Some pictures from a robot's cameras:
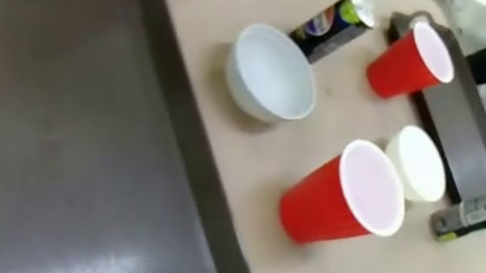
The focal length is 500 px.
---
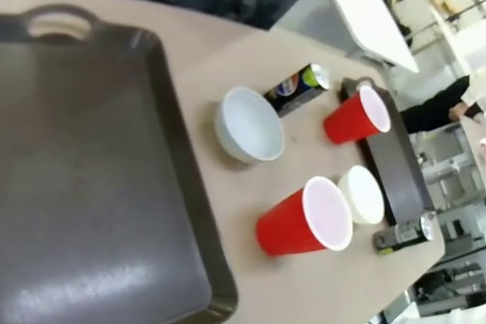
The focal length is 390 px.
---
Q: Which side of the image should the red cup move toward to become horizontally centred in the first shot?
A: Left.
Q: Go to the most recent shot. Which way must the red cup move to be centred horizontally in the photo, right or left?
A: Left.
